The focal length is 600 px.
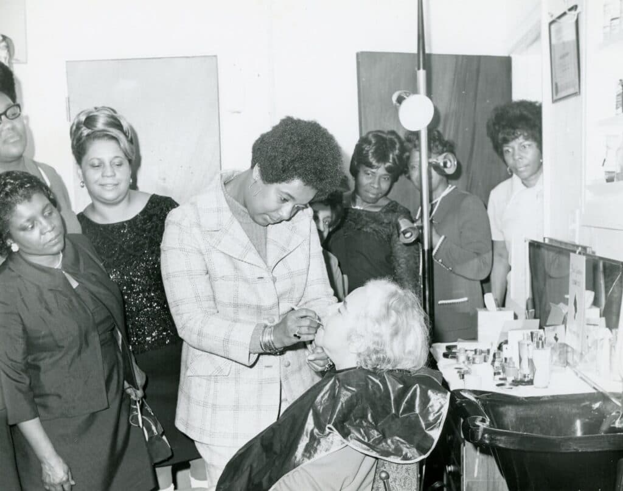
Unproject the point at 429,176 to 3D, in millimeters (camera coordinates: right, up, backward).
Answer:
(531, 309, -2693)

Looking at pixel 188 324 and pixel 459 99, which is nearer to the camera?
pixel 188 324

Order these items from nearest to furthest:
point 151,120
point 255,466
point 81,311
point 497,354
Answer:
point 255,466, point 81,311, point 497,354, point 151,120

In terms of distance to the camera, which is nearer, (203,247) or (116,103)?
(203,247)

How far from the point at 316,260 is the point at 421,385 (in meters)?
0.58

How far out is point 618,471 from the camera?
49.7 inches

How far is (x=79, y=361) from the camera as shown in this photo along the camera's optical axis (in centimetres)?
175

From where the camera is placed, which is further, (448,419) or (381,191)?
(381,191)

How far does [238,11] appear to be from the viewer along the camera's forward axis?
259cm

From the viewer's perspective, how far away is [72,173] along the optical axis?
7.91 ft

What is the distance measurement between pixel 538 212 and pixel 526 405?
1016mm

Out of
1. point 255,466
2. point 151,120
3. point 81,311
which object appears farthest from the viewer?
point 151,120

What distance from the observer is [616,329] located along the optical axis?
171 cm

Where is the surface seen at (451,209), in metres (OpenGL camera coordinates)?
(0.64, 0.16, -2.73)

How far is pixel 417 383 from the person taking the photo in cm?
146

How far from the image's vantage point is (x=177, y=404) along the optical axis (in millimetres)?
1861

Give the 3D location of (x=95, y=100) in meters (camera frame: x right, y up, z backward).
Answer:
(-0.91, 0.61, -2.51)

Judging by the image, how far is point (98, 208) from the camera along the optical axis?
7.31 feet

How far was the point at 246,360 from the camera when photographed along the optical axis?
1.61m

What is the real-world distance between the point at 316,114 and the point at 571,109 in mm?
1105

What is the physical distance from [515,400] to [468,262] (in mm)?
1104

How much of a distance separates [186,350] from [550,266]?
136 centimetres

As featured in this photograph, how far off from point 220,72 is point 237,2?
0.99 ft
